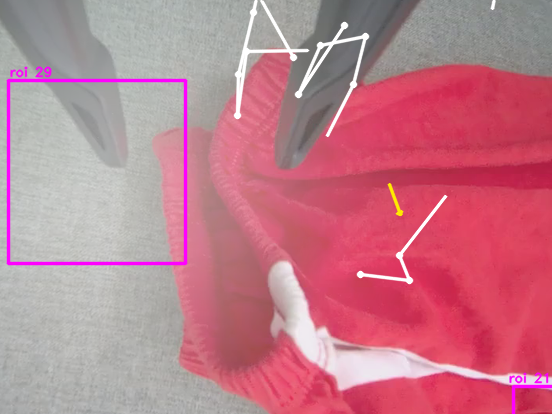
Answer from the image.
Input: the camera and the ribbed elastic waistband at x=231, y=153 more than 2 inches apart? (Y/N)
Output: Y.
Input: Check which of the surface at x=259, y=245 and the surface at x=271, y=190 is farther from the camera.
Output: The surface at x=271, y=190.
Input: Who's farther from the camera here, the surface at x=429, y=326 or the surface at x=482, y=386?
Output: The surface at x=482, y=386.
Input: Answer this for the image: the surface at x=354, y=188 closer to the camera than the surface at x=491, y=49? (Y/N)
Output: Y.
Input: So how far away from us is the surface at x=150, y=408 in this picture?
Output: 5.3 inches.
